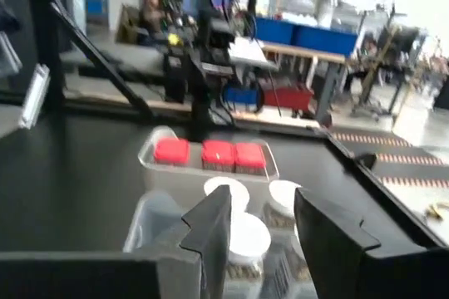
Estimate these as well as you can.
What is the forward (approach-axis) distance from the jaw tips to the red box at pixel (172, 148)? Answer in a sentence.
To be level with the red box at pixel (172, 148), the gripper must still advance 28.3cm.
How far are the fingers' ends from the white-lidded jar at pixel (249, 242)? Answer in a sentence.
The white-lidded jar at pixel (249, 242) is located 11.7cm from the end effector's fingertips.
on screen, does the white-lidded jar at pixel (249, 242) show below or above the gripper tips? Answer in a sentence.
The white-lidded jar at pixel (249, 242) appears below the gripper tips in the camera image.
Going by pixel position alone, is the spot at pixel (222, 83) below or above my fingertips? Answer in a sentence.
In the image, the spot at pixel (222, 83) is above the fingertips.
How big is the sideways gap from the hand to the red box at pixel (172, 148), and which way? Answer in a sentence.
The lateral move that lines the hand up with the red box at pixel (172, 148) is 10.8cm to the left.
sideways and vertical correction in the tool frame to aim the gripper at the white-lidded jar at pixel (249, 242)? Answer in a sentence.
In the gripper frame, pointing the fingers straight at the white-lidded jar at pixel (249, 242) calls for a shift of 0.1cm to the left and 8.7cm down.
